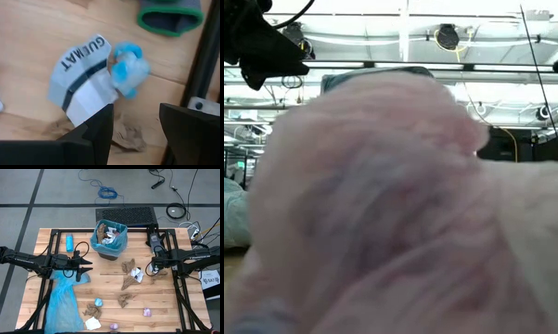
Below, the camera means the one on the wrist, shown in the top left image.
real length of the light-blue wad at (128, 70): 6.1 centimetres
the light-blue wad at (128, 70)_width: 4.3 centimetres
